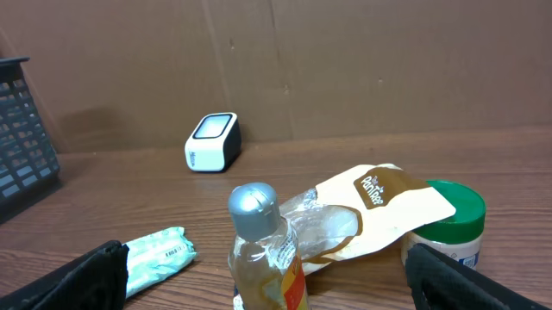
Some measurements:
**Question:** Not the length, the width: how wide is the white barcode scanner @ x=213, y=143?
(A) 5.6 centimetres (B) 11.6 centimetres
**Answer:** B

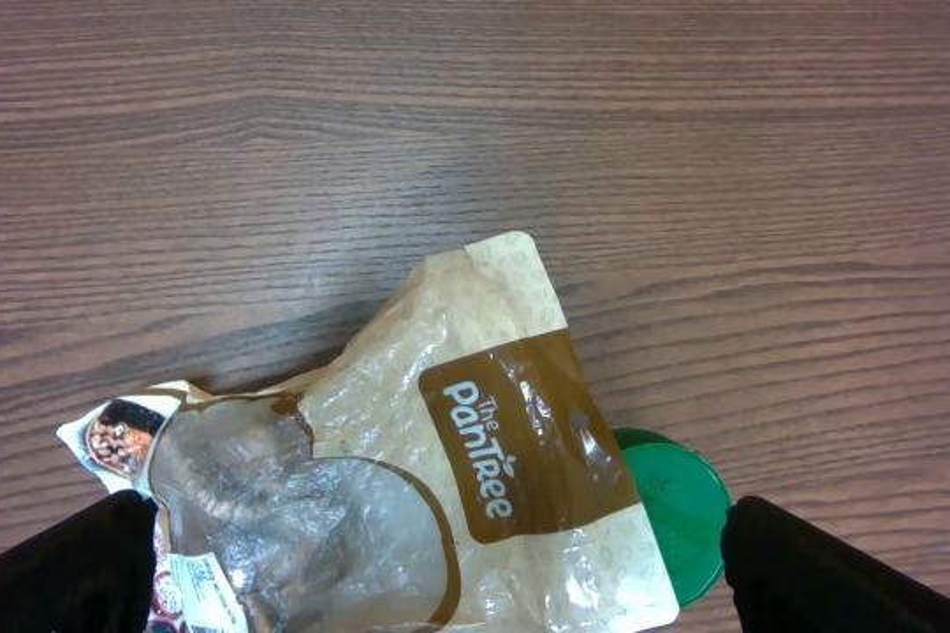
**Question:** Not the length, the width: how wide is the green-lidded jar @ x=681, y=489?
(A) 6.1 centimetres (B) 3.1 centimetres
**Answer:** B

